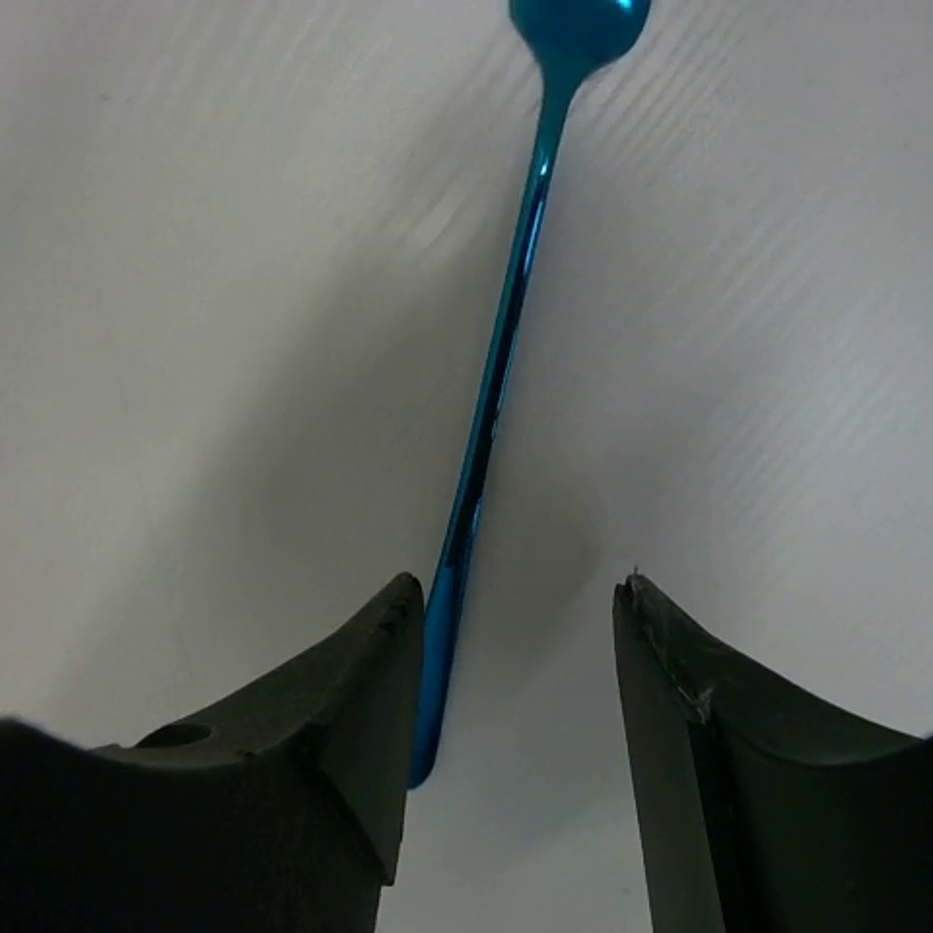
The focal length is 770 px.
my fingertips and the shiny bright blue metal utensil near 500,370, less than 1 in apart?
no

